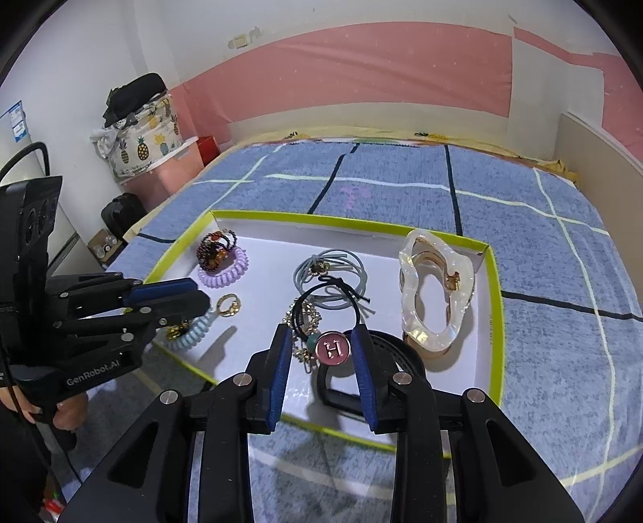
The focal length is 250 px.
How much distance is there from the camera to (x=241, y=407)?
65 mm

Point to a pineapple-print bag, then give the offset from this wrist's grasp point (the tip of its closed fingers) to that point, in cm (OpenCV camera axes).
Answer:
(141, 137), offset (-93.6, -72.9, 76.9)

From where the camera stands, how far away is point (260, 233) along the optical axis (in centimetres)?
24.7

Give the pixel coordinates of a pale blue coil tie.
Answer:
(193, 332)

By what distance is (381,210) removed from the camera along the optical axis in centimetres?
26.0

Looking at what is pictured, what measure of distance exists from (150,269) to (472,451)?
0.335 m

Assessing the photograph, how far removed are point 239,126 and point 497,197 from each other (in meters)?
1.673

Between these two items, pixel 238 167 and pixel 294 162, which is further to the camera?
pixel 238 167

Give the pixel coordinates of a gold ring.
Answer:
(228, 305)

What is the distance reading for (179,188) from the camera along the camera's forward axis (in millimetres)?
1193

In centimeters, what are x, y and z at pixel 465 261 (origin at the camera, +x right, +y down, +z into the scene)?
(9.2, -0.5, 13.7)

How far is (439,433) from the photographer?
0.164 ft

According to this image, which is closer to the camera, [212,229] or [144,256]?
[212,229]

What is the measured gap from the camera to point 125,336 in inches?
3.67

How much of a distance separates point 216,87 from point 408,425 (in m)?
1.893

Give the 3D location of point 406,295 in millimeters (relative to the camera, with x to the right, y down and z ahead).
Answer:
(51, 15, 138)

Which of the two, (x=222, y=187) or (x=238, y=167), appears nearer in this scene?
(x=222, y=187)

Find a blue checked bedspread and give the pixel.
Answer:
(563, 282)

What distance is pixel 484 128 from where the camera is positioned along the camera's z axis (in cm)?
88.4

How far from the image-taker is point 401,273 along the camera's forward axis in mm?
155

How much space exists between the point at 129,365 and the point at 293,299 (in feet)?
0.423
